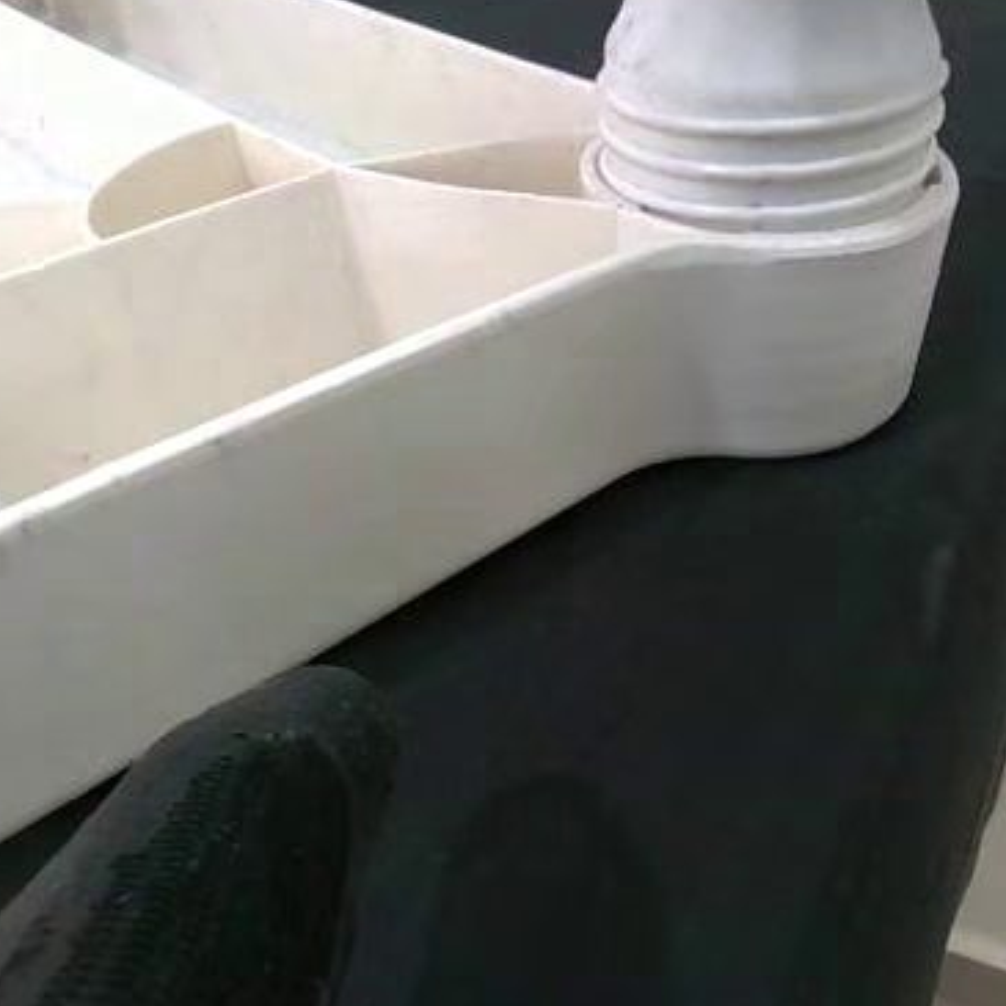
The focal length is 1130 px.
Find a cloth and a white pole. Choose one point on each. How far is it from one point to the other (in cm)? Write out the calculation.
Cloth: at (712, 715), depth ≈ 15.0 cm
White pole: at (775, 75), depth ≈ 15.2 cm
Difference across the image ≈ 8.7 cm
Depth difference = 15.2 − 15.0 = 0.2 cm
Distance = √(difference across the image² + depth difference²) = √(8.7² + 0.2²) = 8.7 cm
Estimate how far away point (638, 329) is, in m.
0.16
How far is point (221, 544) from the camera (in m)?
0.13
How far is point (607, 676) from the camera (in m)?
0.15
